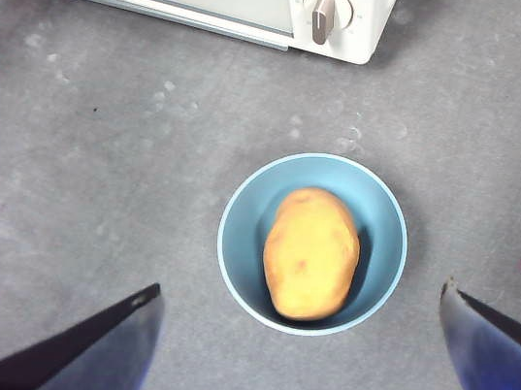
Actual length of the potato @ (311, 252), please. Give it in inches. 3.5in
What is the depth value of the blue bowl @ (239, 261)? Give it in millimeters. 295mm
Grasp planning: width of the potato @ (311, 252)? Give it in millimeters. 61mm
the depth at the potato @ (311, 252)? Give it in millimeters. 273mm
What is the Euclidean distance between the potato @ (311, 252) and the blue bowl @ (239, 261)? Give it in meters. 0.054m
